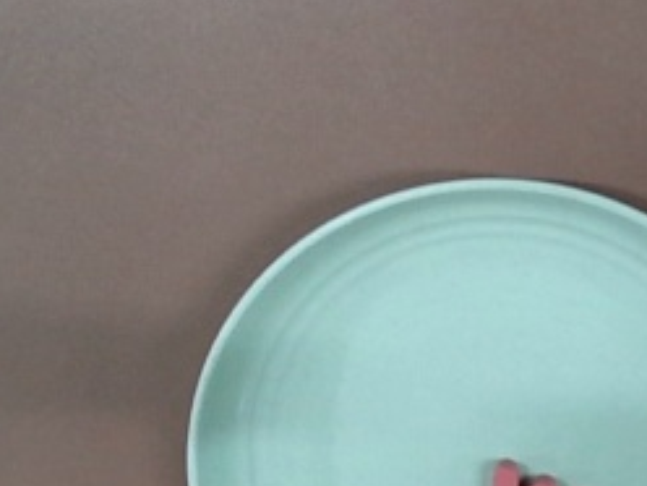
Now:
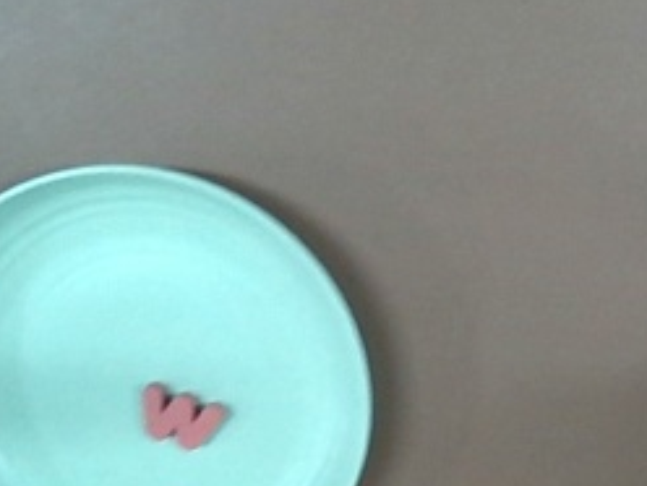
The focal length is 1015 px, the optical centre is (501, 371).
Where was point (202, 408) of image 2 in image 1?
out of view
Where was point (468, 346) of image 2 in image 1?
out of view
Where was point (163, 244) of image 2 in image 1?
[556, 280]
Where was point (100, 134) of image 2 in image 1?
[492, 121]
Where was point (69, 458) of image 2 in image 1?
out of view
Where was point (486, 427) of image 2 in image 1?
out of view
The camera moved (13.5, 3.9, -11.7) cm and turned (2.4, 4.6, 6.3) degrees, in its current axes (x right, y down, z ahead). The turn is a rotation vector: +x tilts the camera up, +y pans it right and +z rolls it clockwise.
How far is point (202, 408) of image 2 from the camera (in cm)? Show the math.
In image 1: out of view, so can't triangulate
Estimated depth: about 45.1 cm
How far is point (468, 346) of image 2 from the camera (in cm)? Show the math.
In image 1: out of view, so can't triangulate
Estimated depth: about 45.6 cm
